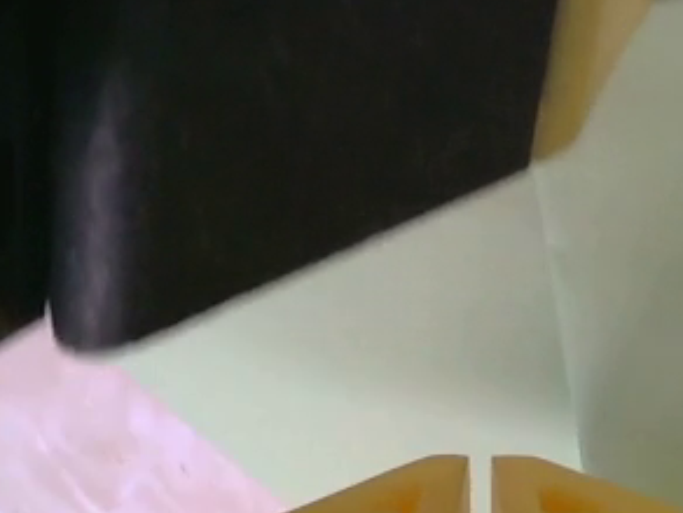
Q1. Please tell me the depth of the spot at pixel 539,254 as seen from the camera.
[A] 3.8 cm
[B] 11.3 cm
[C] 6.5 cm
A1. B

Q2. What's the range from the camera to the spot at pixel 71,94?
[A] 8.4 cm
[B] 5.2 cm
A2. B

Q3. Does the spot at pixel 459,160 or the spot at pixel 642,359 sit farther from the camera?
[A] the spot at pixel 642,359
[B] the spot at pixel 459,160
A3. A

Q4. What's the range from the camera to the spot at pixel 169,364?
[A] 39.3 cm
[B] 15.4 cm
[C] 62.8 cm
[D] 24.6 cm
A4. B

